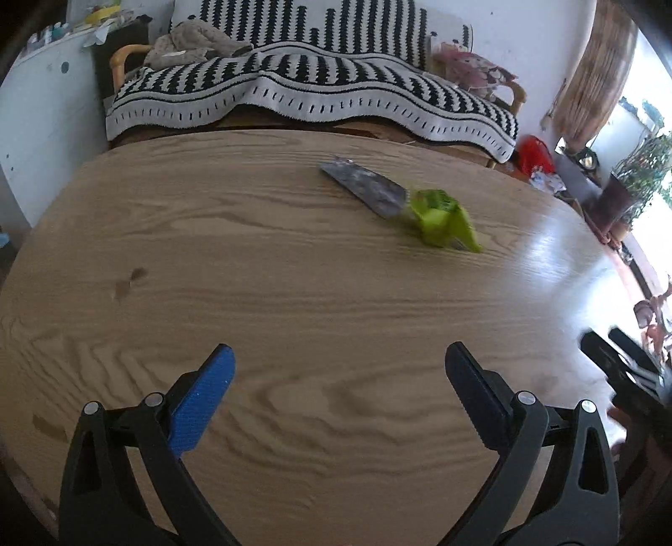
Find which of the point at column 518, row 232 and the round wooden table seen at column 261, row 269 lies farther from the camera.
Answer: the point at column 518, row 232
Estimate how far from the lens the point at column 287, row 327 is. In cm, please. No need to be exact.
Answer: 18 cm
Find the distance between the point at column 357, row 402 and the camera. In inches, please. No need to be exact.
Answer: 6 in
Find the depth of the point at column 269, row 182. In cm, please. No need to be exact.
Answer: 28 cm
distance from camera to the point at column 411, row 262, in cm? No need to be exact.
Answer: 24 cm
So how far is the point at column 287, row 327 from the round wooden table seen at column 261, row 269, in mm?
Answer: 56 mm
